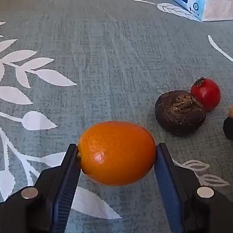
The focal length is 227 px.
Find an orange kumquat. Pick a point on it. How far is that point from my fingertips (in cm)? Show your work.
Where the fingertips would meet: pixel (116, 150), depth: about 13.1 cm
Orange kumquat: pixel (116, 153), depth: about 10.3 cm
Ahead = object depth - fingertip depth = 10.3 - 13.1 = -2.8 cm
Right of the fingertips: about 0.0 cm
Down from the fingertips: about -0.6 cm
Straight-line distance = sqrt(ahead^2 + right^2 + down^2) = sqrt((-2.8)^2 + 0.0^2 + (-0.6)^2) = 2.9 cm
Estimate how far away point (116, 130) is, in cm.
11.0
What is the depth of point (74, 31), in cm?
26.3
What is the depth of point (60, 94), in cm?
19.5
